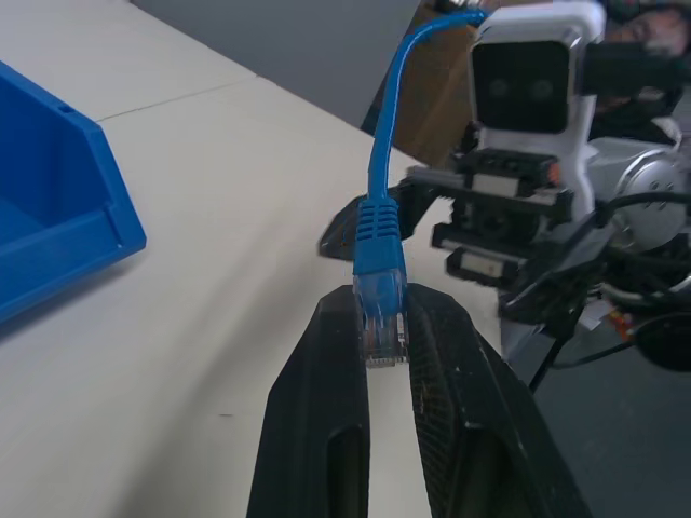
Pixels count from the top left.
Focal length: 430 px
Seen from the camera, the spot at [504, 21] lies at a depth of 0.167 m.
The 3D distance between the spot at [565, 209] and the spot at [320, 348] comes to 0.139 m.
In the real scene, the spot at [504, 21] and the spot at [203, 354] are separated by 0.208 m, point to point.
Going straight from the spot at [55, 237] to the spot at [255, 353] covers 0.113 m.
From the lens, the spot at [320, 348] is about 0.071 m away.
